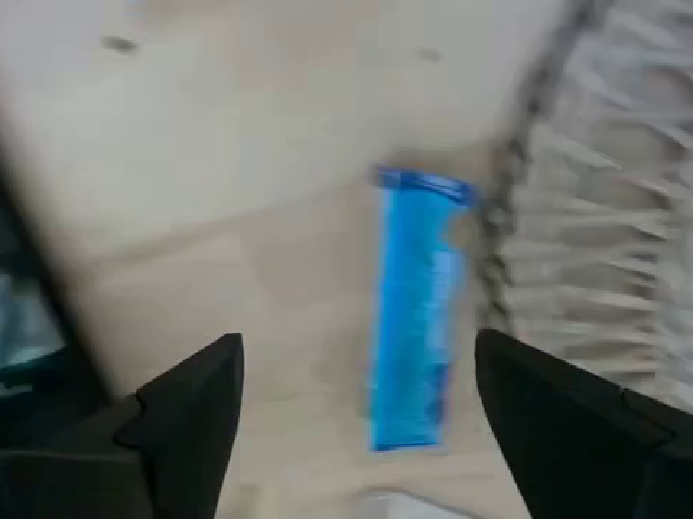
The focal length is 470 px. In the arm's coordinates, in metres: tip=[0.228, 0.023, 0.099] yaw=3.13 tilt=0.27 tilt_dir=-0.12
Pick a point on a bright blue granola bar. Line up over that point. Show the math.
Bright blue granola bar: at (416, 312)
Spot straight below the gripper: (399, 234)
Error right in the image ~ 0.010 m
Error up in the image ~ -0.036 m
Image right, in the arm's axes = (cos(yaw), sin(yaw)) = (cos(3.13), sin(3.13)) = (-1.000, 0.012)
Image up, in the arm's axes = (-sin(yaw), cos(yaw)) = (-0.012, -1.000)
Move = error right * image right + error up * image up = 0.010 * (-1.000, 0.012) + (-0.036) * (-0.012, -1.000) = (-0.010, 0.036) m
Goal = tip + move = (0.228, 0.023) + (-0.010, 0.036) = (0.218, 0.059) m
Length of the move = sqrt((-0.010)**2 + 0.036**2) = 0.037 m
Lined up to begin with (within 0.02 m)? 0.037 >= 0.02, so no
